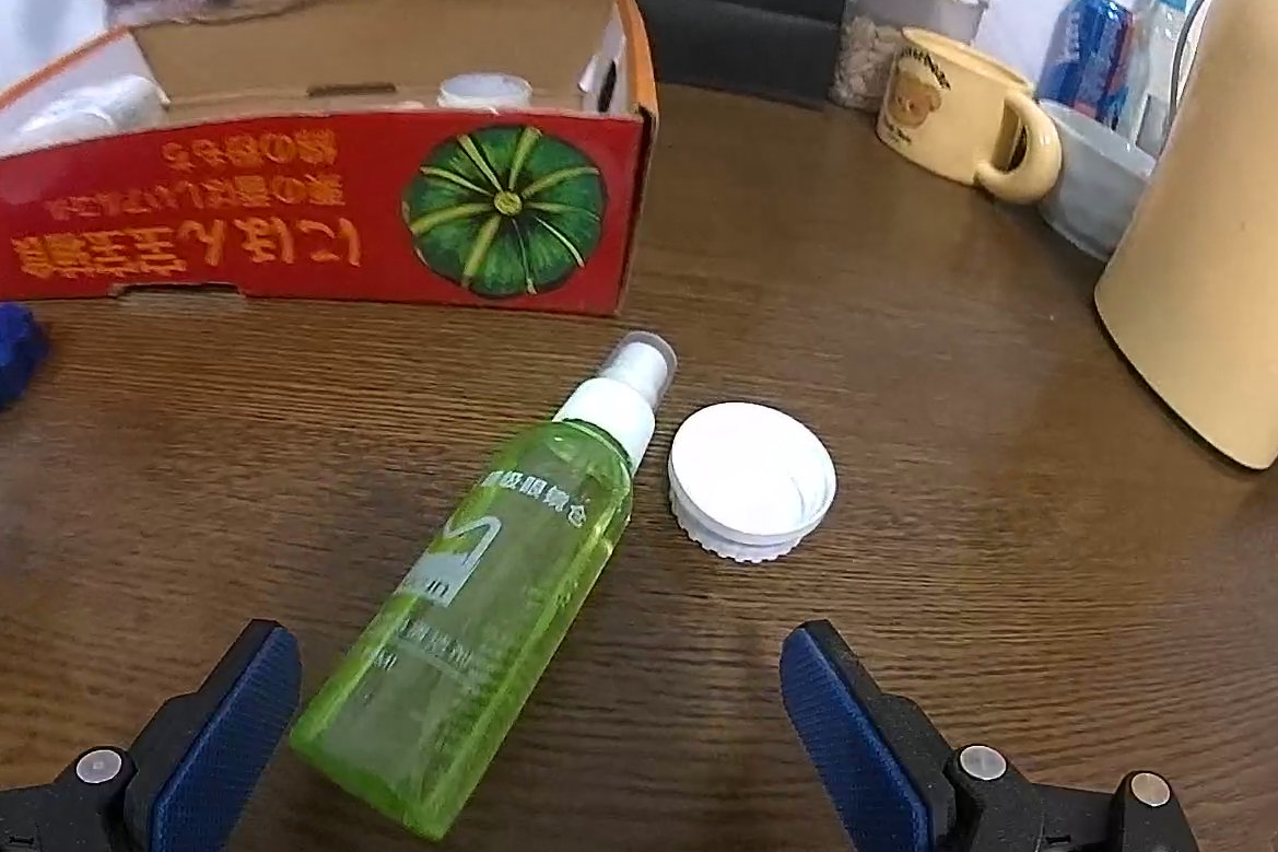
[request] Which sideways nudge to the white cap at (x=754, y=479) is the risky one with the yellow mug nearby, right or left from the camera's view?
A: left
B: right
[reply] B
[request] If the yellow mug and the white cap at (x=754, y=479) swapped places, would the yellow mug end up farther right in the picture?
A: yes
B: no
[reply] B
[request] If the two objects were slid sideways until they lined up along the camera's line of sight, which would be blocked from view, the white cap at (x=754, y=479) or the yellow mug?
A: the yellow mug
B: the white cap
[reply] A
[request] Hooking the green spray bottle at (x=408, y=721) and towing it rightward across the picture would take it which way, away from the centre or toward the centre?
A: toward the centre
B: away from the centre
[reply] A
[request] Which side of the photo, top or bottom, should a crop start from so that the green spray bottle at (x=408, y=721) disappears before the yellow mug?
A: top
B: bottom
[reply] B
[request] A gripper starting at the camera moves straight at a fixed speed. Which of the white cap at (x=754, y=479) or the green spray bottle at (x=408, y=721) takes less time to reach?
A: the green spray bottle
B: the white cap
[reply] A
